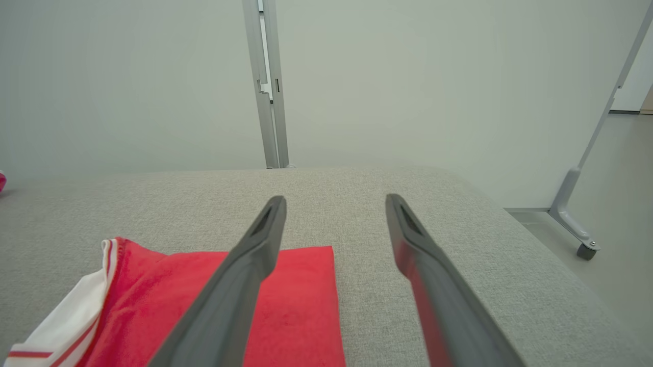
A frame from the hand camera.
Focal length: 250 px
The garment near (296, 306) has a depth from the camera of 20 cm.
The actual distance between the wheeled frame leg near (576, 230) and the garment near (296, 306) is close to 107 cm.
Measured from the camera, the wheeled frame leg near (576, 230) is 82 cm away.
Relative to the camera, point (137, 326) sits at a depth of 19 cm.
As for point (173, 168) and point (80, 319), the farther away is point (173, 168).
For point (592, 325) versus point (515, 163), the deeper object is point (515, 163).
